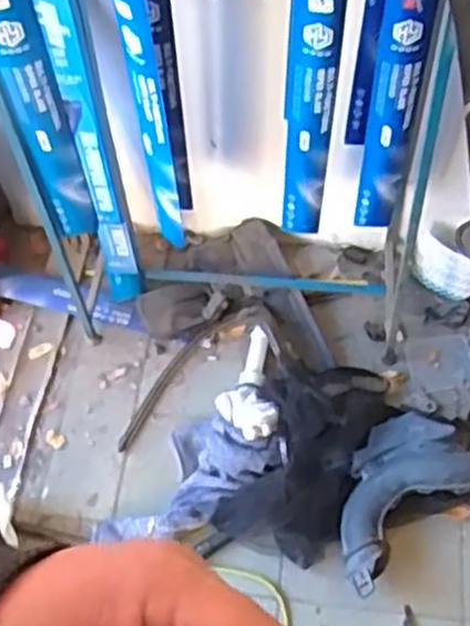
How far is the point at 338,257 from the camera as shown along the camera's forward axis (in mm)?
1706

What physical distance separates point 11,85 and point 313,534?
858mm

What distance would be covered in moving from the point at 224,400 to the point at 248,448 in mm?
112

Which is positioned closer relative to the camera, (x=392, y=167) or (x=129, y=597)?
(x=129, y=597)

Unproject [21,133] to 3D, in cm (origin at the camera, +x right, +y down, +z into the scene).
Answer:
(-29.8, -25.3, 115.8)

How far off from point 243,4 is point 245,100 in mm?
207

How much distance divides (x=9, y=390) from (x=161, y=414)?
0.285 m

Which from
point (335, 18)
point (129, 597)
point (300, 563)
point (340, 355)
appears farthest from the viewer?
point (340, 355)

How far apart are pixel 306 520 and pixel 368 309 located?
45.8 cm

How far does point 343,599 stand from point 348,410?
0.316 m

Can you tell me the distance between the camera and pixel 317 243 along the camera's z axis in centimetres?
171.1

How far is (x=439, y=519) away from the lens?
1440 millimetres

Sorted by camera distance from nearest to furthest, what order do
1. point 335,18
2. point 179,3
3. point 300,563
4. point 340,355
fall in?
point 335,18 < point 179,3 < point 300,563 < point 340,355

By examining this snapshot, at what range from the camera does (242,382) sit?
5.056 ft

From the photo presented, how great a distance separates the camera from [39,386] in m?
1.548

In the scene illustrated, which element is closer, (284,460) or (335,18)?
(335,18)

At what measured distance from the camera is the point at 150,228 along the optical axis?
5.649 ft

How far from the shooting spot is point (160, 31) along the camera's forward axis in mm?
1051

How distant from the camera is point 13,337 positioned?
1.650 metres

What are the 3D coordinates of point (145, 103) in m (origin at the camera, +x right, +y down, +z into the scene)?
(-0.119, -0.283, 1.102)

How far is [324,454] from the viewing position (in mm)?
1445

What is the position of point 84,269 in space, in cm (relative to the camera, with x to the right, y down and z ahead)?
(-30.0, -8.9, 167.1)
